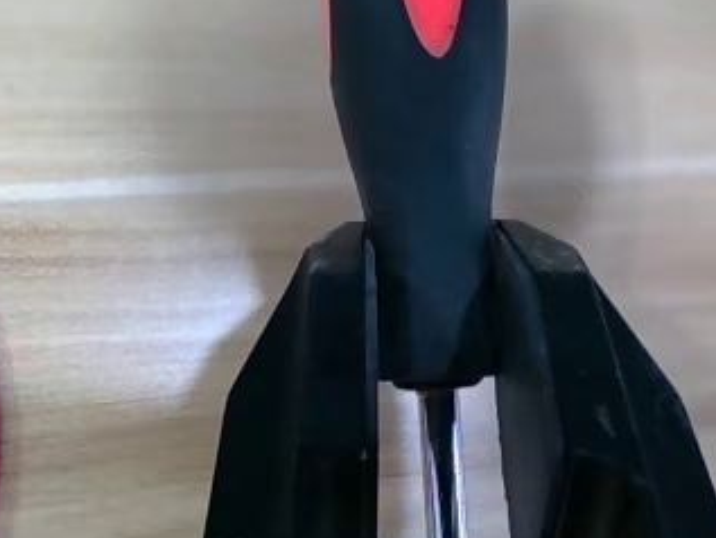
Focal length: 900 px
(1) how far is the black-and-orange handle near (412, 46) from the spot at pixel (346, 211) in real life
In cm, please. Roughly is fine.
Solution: 7 cm
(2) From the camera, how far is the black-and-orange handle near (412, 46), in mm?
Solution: 115 mm
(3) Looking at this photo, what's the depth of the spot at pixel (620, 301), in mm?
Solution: 184 mm
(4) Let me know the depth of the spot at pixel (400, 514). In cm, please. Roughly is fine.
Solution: 16 cm
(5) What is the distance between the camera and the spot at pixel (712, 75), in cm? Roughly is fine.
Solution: 20 cm
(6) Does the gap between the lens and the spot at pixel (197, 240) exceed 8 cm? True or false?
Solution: true
